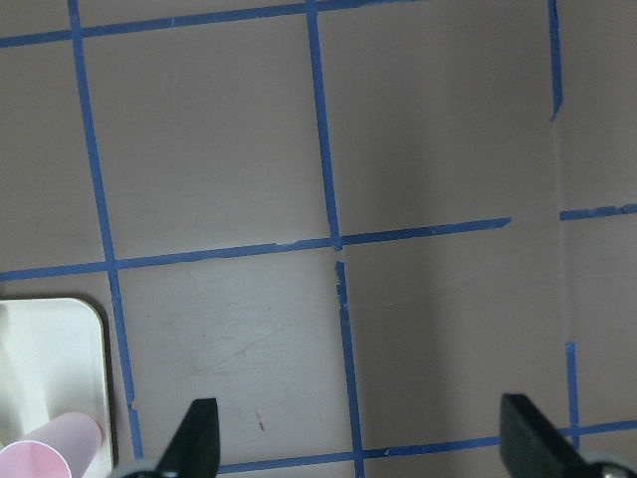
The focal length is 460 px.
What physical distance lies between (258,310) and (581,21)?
1.474 ft

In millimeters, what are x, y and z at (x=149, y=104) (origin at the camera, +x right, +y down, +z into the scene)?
(-177, -141, 475)

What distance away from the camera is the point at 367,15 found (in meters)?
0.47

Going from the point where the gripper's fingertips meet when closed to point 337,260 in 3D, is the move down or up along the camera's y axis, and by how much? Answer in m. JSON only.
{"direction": "up", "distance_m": 0.037}

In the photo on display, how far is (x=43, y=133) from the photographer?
478mm

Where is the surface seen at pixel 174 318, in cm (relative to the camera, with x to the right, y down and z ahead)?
(-15.8, 8.3, 49.7)

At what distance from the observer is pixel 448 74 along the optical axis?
47.4 cm

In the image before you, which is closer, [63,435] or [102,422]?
[63,435]

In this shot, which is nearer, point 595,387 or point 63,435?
point 63,435

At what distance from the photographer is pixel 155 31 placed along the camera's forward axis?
468 mm

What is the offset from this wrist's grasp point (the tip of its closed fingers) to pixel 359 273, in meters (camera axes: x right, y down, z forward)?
(0.029, -0.023, 0.333)

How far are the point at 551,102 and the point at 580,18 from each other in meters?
0.09

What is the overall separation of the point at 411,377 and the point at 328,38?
36.9 cm

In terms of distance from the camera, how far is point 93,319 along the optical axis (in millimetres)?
492

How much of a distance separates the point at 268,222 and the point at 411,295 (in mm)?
172

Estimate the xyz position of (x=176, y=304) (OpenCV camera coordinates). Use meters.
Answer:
(-0.155, 0.068, 0.496)

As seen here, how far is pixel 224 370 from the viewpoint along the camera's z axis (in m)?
0.50

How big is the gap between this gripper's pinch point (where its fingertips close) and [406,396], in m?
0.37

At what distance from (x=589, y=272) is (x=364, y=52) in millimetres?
333

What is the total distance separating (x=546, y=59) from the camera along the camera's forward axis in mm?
473

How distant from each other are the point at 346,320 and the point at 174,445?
387mm

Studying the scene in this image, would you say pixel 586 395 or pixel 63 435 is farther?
pixel 586 395

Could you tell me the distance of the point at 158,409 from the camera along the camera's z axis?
0.51 metres

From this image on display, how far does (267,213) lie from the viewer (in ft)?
1.60

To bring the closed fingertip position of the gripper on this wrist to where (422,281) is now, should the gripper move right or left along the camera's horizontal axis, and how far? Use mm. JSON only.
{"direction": "right", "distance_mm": 96}
